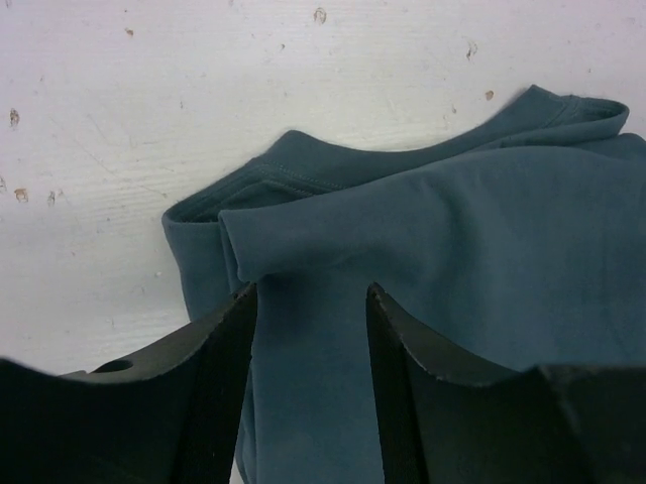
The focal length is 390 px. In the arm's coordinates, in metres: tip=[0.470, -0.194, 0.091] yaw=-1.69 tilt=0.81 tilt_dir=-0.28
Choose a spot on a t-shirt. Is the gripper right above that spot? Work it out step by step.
T-shirt: at (503, 231)
Where the gripper would land: (297, 293)
Offset right in the picture ≈ 0.103 m
Offset up in the picture ≈ 0.029 m
Picture right, in the arm's axes = (cos(yaw), sin(yaw)) = (cos(-1.69), sin(-1.69)) = (-0.119, -0.993)
Picture up, in the arm's axes = (-sin(yaw), cos(yaw)) = (0.993, -0.119)
Move = offset right × picture right + offset up × picture up = 0.103 × (-0.119, -0.993) + 0.029 × (0.993, -0.119) = (0.017, -0.106) m
Target = tip + move = (0.470, -0.194) + (0.017, -0.106) = (0.487, -0.300) m
Distance to move = √(0.017² + (-0.106)²) = 0.107 m
Lined up (within 0.02 m)? 0.107 ≥ 0.02, so no
